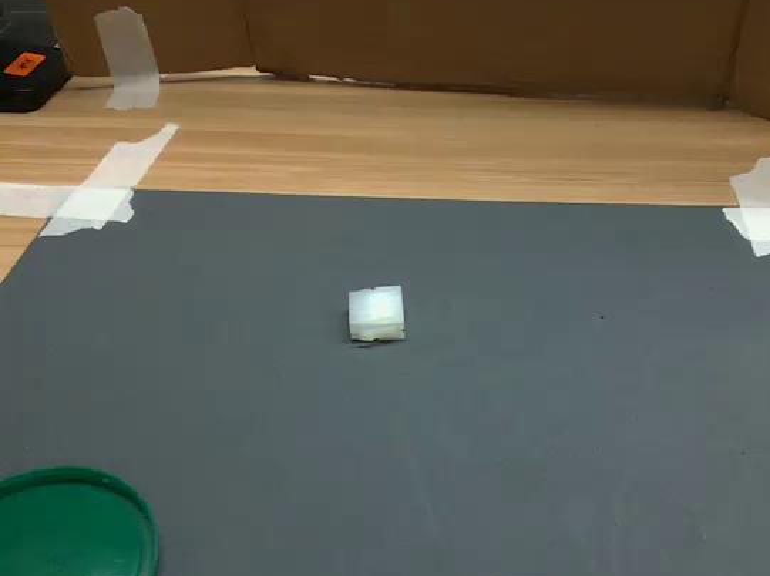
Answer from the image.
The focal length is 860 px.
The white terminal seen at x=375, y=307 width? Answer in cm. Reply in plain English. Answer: The width of the white terminal seen at x=375, y=307 is 2.4 cm.
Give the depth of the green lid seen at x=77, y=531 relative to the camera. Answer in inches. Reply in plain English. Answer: The range from the camera to the green lid seen at x=77, y=531 is 12.0 in.
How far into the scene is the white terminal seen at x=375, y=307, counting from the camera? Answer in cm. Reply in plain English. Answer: The estimated depth of the white terminal seen at x=375, y=307 from the camera is 38.7 cm.
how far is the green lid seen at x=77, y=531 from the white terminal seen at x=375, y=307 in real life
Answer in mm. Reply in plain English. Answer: A string stretched from the white terminal seen at x=375, y=307 to the green lid seen at x=77, y=531 would measure 149 mm.
